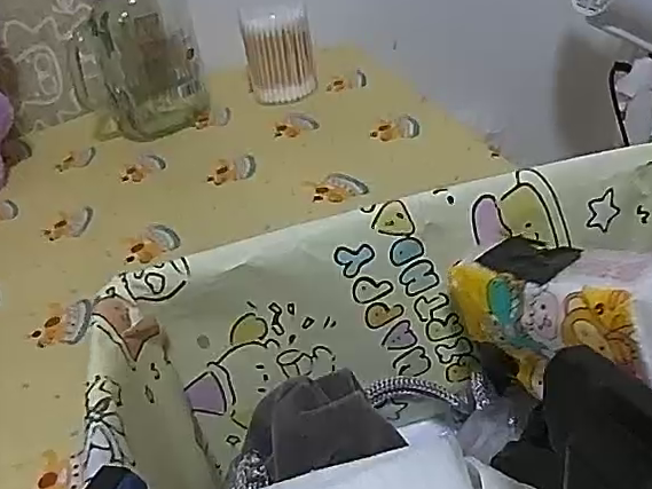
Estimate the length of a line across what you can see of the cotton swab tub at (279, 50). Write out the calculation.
Physical size ~ 5.7 cm
Opposite edges: (246, 60), (314, 49)
Apparent size = sqrt((314 - 246)**2 + (60 - 49)**2) = 69 px
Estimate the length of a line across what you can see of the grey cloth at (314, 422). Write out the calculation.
Physical size ~ 4.0 cm
Opposite edges: (244, 442), (372, 406)
Apparent size = sqrt((372 - 244)**2 + (442 - 406)**2) = 133 px
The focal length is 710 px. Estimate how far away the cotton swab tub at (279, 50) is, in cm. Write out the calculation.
Distance from the camera = focal length * physical size / apparent size = 710 * 5.7 / 69 = 58.7 cm
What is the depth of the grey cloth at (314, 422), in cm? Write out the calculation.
Distance from the camera = focal length * physical size / apparent size = 710 * 4.0 / 133 = 21.4 cm
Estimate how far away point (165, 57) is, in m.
0.513
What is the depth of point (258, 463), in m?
0.194
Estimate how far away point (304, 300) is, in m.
0.211
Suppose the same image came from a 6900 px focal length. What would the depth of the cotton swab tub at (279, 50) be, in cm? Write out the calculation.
Distance from the camera = focal length * physical size / apparent size = 6900 * 5.7 / 69 = 570.0 cm
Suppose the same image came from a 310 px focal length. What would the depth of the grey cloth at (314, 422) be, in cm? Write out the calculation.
Distance from the camera = focal length * physical size / apparent size = 310 * 4.0 / 133 = 9.3 cm
